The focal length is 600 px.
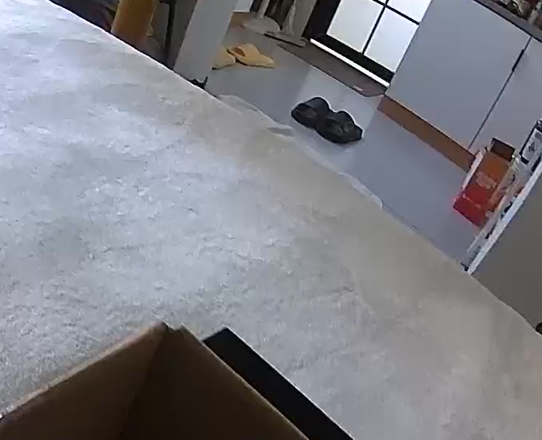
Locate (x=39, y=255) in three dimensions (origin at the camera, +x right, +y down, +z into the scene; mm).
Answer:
(-166, 23, 405)

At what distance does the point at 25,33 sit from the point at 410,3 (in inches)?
109.00

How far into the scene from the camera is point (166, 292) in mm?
433

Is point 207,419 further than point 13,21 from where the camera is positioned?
No

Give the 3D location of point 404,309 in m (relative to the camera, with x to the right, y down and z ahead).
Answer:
(0.133, 0.084, 0.575)

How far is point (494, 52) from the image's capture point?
252.9 centimetres

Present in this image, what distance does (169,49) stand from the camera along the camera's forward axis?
188.6 centimetres

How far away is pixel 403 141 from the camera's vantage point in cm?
263.0

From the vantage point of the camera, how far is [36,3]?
35.32 inches

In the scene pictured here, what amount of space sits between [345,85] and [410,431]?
273.2 centimetres

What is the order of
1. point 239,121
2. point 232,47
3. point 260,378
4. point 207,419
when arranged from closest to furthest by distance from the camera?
point 207,419 → point 260,378 → point 239,121 → point 232,47

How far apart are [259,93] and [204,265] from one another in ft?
6.334

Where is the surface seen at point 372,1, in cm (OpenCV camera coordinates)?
(62.0, -125.6, 323.8)

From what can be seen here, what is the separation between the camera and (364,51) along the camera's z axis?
3.343 metres

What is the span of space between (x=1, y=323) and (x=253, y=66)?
2.396m

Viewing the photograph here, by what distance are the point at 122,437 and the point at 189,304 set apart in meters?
0.159

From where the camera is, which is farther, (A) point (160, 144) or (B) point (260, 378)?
(A) point (160, 144)

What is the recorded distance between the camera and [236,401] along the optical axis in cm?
24.3

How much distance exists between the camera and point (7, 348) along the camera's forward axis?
323 millimetres

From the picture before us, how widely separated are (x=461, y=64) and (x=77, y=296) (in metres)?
2.604

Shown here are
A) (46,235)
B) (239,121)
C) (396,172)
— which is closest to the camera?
(46,235)

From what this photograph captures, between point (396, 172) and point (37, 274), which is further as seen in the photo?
point (396, 172)

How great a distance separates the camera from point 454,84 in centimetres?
268.4
